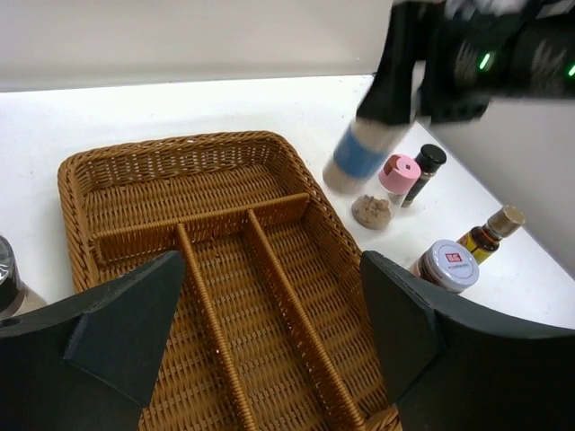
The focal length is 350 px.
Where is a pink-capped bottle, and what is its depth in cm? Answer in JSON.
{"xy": [374, 208], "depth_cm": 50.6}
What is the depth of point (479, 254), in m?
0.42
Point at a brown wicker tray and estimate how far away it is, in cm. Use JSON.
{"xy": [270, 350], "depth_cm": 37.0}
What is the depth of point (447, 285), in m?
0.39
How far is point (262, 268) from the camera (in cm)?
41.4
